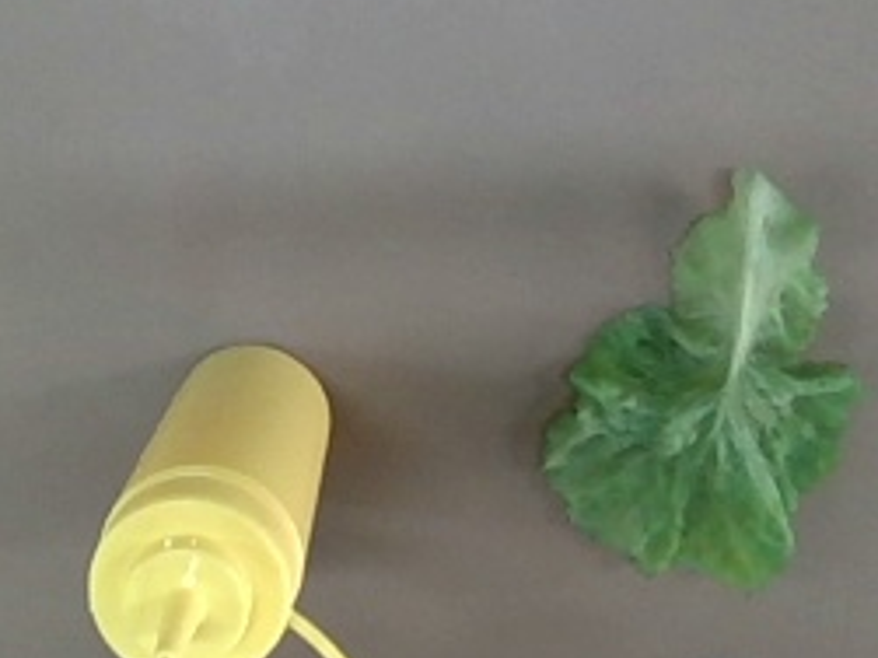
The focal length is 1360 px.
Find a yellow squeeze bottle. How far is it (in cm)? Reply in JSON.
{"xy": [204, 544], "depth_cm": 39.6}
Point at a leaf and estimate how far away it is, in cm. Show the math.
Pixel: (694, 439)
Endpoints: (622, 551), (814, 263)
Apparent span = √((814 - 622)² + (551 - 263)²) = 346 px
Real span ≈ 14.2 cm
Distance from the camera = focal length · real span / apparent span = 1360 · 14.2 / 346 = 55.8 cm
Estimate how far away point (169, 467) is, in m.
0.423
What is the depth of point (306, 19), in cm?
53.7
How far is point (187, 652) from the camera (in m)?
0.392
